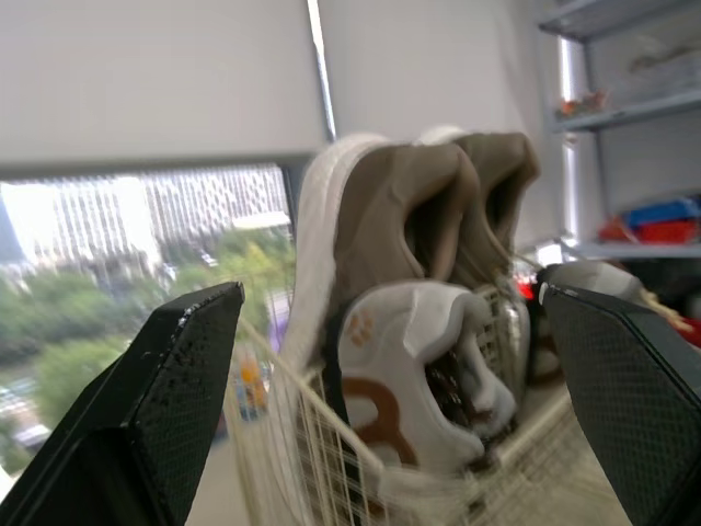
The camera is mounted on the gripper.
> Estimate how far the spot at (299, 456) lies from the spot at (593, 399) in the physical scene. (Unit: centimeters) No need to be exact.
About 14 cm apart.
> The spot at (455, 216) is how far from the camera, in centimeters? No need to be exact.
That's 21 cm.
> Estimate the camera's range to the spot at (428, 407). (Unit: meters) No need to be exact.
Estimated at 0.14 m.
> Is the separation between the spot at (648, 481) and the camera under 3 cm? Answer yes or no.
No.
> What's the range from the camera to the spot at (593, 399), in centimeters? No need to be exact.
Roughly 8 cm.
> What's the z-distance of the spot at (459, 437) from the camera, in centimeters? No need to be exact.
Looks like 14 cm.
